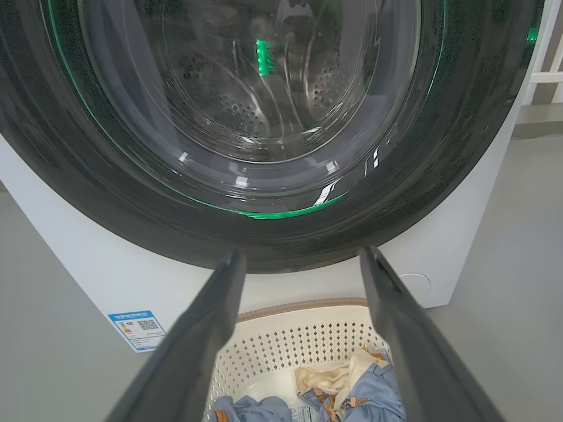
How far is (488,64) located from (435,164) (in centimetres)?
10.1

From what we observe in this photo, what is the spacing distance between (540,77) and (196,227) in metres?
1.50

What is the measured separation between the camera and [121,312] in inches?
17.72

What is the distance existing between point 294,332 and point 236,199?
238mm

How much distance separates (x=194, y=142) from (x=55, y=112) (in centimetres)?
12.4

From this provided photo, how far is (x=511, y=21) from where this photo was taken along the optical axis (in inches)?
8.14

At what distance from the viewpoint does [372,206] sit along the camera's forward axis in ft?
1.04

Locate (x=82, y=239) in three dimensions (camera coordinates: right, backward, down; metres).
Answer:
(-0.235, -0.363, 0.034)

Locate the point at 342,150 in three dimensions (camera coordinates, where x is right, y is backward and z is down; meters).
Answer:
(0.073, -0.339, -0.071)

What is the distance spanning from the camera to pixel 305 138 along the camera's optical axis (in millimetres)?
347

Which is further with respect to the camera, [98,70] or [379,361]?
[379,361]

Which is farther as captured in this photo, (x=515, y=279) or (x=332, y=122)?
(x=515, y=279)

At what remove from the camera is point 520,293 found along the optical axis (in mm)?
524

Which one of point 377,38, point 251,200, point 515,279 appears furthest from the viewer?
point 515,279

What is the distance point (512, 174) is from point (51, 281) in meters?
1.36

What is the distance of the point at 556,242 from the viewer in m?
0.62

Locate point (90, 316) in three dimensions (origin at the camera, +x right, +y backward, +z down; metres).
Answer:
(-0.387, -0.620, 0.215)

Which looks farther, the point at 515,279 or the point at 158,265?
the point at 515,279

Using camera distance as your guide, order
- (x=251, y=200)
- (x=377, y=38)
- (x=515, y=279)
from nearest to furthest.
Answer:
(x=377, y=38), (x=251, y=200), (x=515, y=279)

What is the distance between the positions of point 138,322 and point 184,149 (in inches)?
11.50

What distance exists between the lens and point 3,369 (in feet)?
1.79

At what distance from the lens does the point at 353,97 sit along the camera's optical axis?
0.31m

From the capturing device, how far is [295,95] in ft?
1.06
